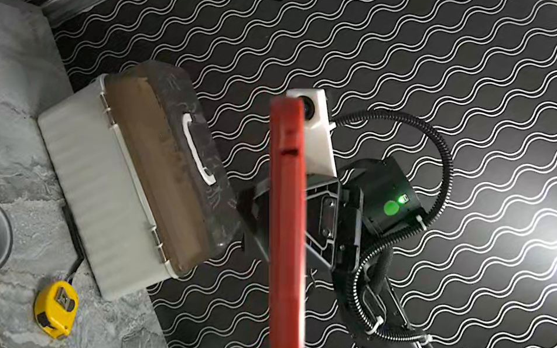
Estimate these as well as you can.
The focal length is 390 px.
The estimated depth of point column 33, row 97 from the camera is 61.0 centimeters.
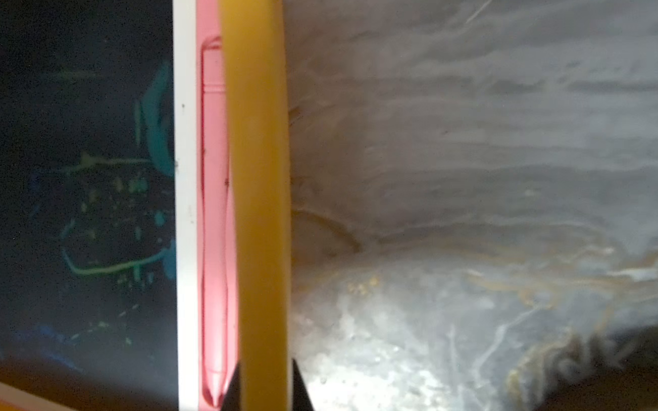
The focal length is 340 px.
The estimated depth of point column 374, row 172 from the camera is 11.8 centimeters.
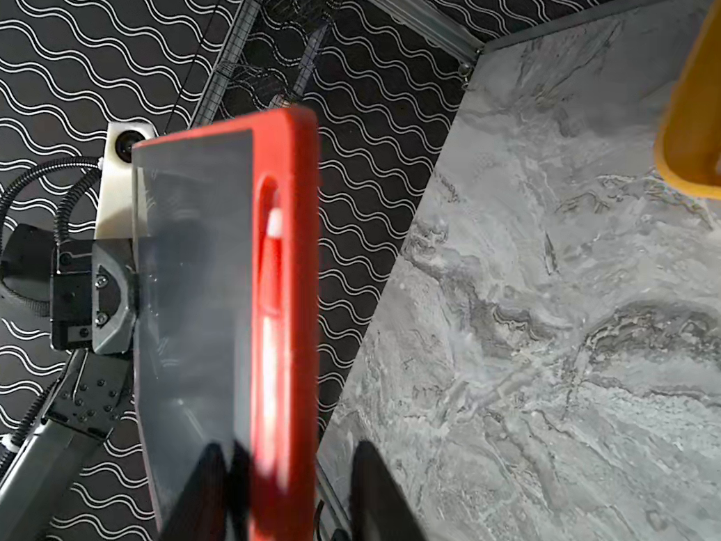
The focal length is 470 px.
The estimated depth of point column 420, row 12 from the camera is 80.4 centimeters.
